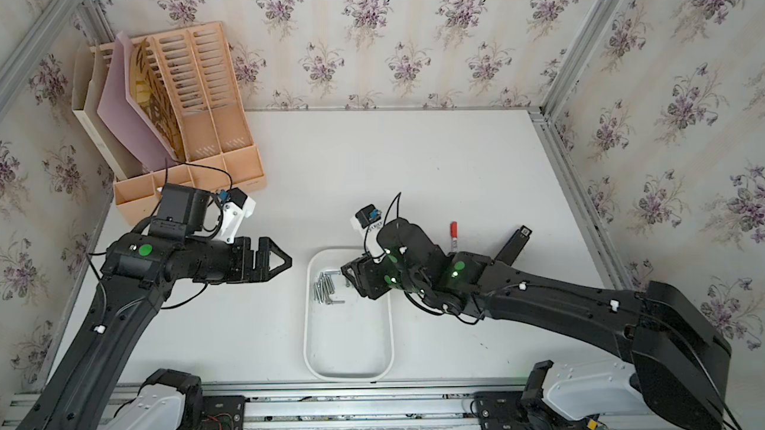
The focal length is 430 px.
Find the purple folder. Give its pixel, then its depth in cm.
(127, 126), 84.9 cm
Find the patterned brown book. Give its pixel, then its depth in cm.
(150, 93), 99.4 cm
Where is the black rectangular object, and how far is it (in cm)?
(514, 244), 97.5 cm
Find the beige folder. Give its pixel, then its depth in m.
(88, 88), 0.842 m
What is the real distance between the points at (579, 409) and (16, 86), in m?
1.026
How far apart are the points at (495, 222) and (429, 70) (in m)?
0.439
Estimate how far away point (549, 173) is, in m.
1.105
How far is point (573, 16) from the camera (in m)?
1.049
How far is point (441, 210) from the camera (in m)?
1.010
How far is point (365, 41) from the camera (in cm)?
111.7
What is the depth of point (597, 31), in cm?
105.8
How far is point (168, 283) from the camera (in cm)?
51.9
